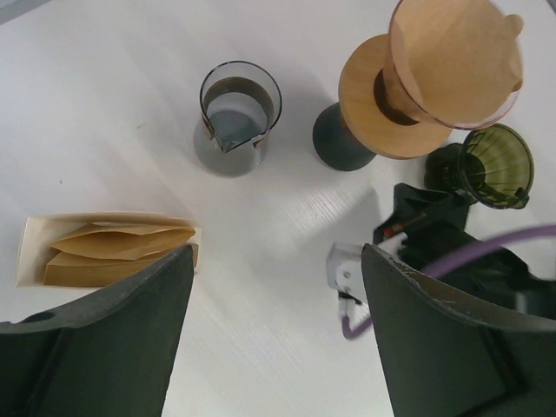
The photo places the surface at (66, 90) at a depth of 15.2 inches.
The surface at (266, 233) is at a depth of 16.5 inches.
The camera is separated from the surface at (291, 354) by 16.2 inches.
